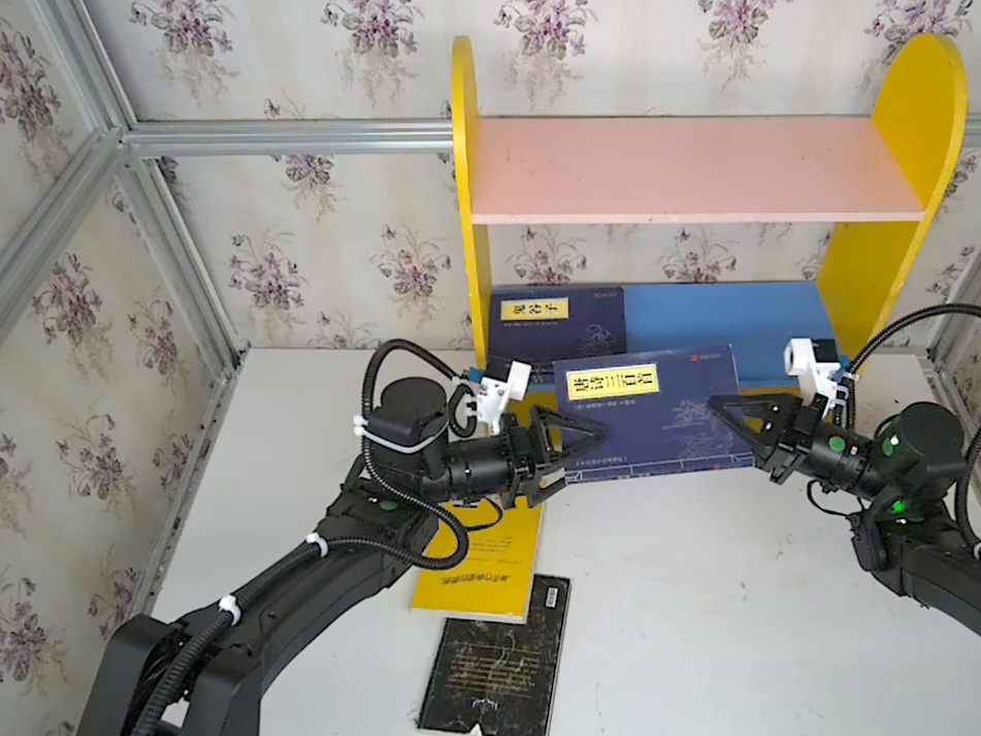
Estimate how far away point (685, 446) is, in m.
0.74
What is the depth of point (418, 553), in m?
0.65
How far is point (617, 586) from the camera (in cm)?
96.7
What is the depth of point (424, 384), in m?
0.67
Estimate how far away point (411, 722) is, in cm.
84.9
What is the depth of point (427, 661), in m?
0.90
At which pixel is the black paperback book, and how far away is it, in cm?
(491, 679), 86.6 cm
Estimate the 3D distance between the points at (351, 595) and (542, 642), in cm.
36.5
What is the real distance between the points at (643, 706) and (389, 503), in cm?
41.3
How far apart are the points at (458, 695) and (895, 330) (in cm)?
61.2
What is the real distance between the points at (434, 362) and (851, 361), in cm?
42.4
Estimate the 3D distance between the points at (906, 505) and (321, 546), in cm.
51.2
